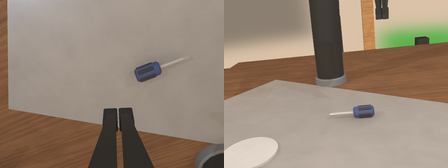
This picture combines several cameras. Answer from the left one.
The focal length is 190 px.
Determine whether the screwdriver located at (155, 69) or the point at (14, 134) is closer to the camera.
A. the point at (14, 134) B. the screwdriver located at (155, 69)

B.

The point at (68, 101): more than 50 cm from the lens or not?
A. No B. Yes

A.

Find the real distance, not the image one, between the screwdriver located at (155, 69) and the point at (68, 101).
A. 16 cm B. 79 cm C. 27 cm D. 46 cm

A.

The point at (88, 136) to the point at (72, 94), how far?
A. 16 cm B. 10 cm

B.

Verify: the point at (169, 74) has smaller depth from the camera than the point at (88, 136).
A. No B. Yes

B.

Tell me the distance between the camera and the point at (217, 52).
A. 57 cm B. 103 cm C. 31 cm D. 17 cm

C.

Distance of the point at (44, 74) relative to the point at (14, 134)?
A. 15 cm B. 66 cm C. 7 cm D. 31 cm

A.

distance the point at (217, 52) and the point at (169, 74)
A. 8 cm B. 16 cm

A.

